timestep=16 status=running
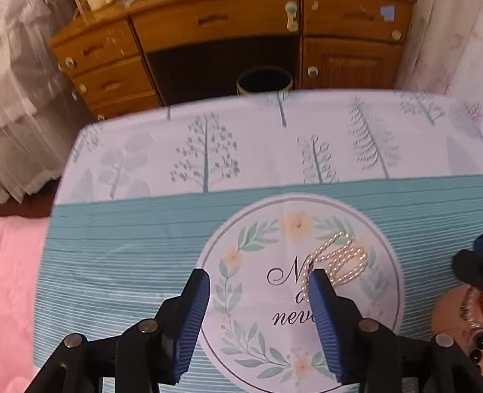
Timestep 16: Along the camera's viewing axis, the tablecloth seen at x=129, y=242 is 0.275 meters out.
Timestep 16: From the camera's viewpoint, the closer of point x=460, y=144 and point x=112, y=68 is point x=460, y=144.
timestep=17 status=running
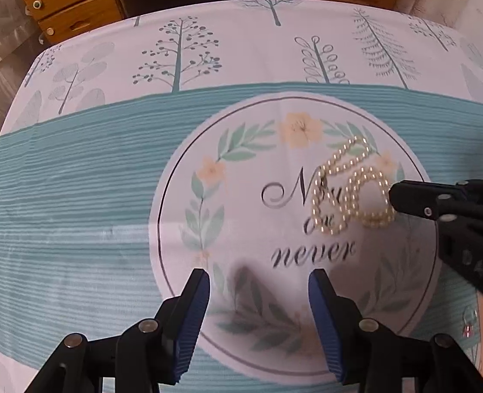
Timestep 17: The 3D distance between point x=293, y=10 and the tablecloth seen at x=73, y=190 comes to 0.288 meters.
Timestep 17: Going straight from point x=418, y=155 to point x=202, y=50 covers 0.210 meters.
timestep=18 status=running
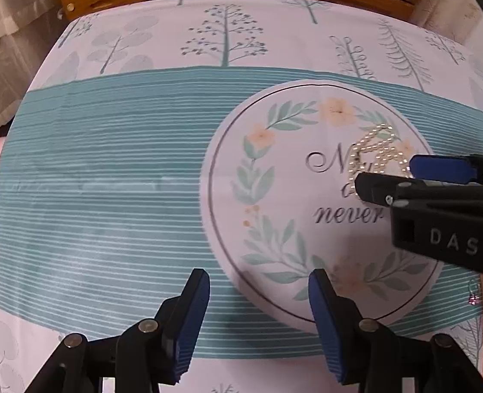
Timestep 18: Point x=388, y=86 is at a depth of 0.217 meters.
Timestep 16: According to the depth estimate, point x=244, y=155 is 0.311 meters from the camera.
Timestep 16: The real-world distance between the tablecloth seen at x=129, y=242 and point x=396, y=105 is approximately 0.400 meters.
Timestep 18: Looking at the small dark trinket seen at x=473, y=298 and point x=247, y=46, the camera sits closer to the small dark trinket seen at x=473, y=298.
